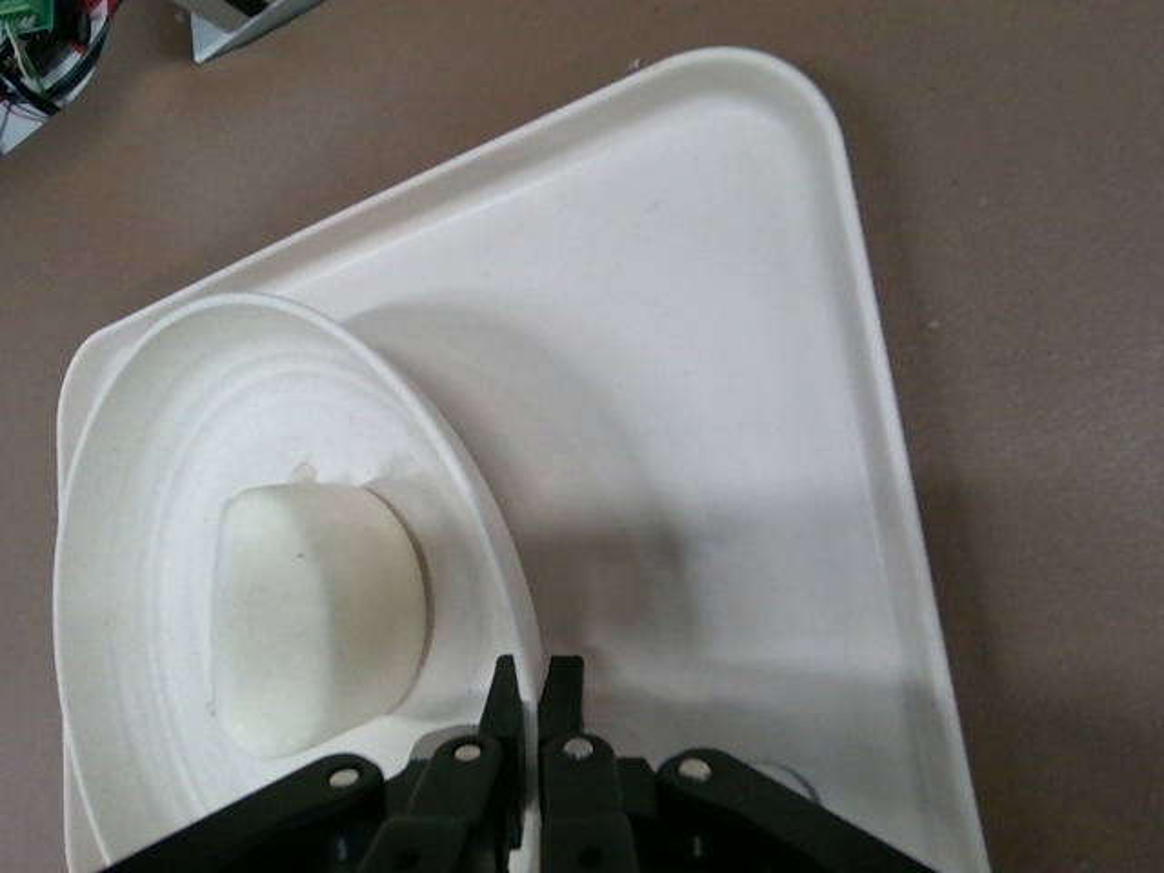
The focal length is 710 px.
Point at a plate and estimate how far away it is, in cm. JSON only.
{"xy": [130, 508], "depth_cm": 22.5}
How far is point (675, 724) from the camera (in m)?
0.159
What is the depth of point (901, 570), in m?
0.138
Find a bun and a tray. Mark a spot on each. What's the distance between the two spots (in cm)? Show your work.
Bun: at (313, 613), depth: about 16.7 cm
Tray: at (728, 457), depth: about 15.7 cm
Offset in the image plane: about 10.3 cm
Depth offset = 16.7 - 15.7 = 1.0 cm
Distance = sqrt(offset in the image plane^2 + depth offset^2) = sqrt(10.3^2 + 1.0^2) = 10.3 cm
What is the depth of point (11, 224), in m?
0.335
